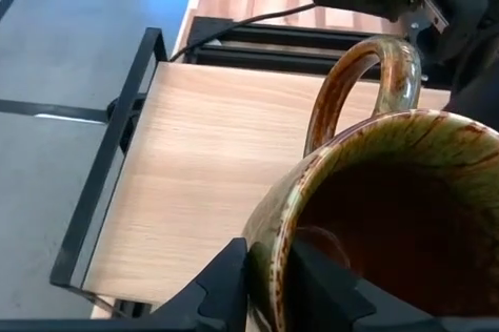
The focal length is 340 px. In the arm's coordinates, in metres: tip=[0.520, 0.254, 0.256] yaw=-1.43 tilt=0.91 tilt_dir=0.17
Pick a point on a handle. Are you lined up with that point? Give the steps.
Handle: pixel (384, 50)
Going straight down, the gripper lands at: (264, 251)
Error right in the image ≈ 0.041 m
Error up in the image ≈ 0.058 m
Image right, in the arm's axes = (cos(yaw), sin(yaw)) = (cos(-1.43), sin(-1.43)) = (0.140, -0.990)
Image up, in the arm's axes = (-sin(yaw), cos(yaw)) = (0.990, 0.140)
Move = error right * image right + error up * image up = 0.041 * (0.140, -0.990) + 0.058 * (0.990, 0.140) = (0.063, -0.032) m
Goal = tip + move = (0.520, 0.254) + (0.063, -0.032) = (0.583, 0.222) m
Distance to move = sqrt(0.063^2 + (-0.032)^2) = 0.071 m
Lined up (within 0.02 m)? 0.071 >= 0.02, so no
